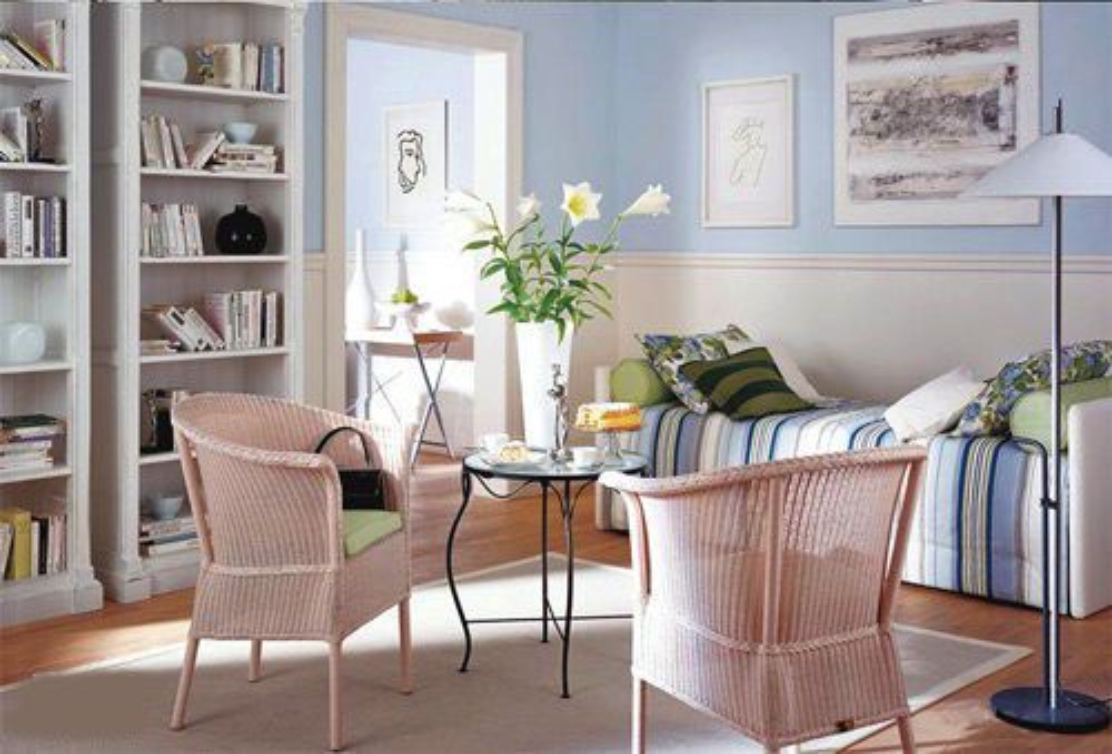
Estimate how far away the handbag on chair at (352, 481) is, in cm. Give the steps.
Edges: (332, 428), (374, 510)
Real span ~ 24.6 cm
Span in the image = sqrt((374 - 332)**2 + (510 - 428)**2) = 92 px
Focal length ~ 1450 px
Depth = focal length * real span / span in the image = 1450 * 24.6 / 92 = 387.7 cm
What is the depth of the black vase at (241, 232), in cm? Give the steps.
Edges: (214, 230), (267, 230)
Real span ~ 19.2 cm
Span in the image = 267 - 214 = 53 px
Depth = focal length * real span / span in the image = 1450 * 19.2 / 53 = 525.3 cm
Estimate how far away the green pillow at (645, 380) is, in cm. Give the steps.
Edges: (609, 396), (675, 396)
Real span ~ 26.7 cm
Span in the image = 675 - 609 = 66 px
Depth = focal length * real span / span in the image = 1450 * 26.7 / 66 = 586.6 cm
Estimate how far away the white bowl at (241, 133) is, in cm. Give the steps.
Edges: (224, 130), (257, 130)
Real span ~ 11.9 cm
Span in the image = 257 - 224 = 33 px
Depth = focal length * real span / span in the image = 1450 * 11.9 / 33 = 522.9 cm
